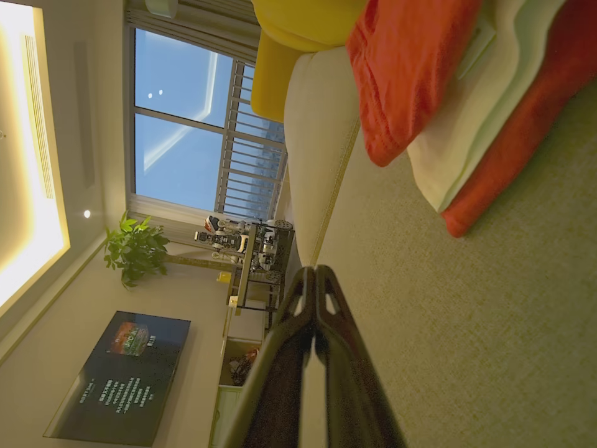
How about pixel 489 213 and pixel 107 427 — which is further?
pixel 107 427

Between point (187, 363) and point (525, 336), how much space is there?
324.1cm

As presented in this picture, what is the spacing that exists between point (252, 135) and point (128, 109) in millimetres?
1460

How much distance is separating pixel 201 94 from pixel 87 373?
3.058m

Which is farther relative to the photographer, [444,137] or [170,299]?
[170,299]

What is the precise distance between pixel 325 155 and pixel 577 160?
2.025 feet

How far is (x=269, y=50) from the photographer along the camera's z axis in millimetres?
2445

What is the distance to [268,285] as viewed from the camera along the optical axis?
325.5cm

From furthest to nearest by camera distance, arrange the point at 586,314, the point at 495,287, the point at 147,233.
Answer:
the point at 147,233 > the point at 495,287 > the point at 586,314

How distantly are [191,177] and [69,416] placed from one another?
287.4 cm

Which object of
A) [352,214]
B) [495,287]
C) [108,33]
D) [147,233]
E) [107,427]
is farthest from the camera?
[147,233]

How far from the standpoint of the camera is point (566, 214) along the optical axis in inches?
4.79

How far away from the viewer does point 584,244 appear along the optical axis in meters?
0.114

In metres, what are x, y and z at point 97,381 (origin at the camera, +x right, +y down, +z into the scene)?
(-1.631, 1.279, 2.515)

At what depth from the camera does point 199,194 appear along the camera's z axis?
4.398m

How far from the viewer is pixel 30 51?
2.367 m

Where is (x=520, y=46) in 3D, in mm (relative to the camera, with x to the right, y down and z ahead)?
(89, -71, 117)

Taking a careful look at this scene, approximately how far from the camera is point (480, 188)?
15.5 cm

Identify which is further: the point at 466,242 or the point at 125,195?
the point at 125,195

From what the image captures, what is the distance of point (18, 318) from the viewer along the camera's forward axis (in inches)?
110.35

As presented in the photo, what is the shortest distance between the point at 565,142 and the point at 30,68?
340.5cm

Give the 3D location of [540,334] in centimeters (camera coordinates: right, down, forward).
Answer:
(10.4, 4.8, 12.7)

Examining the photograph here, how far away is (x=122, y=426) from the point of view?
2298 millimetres
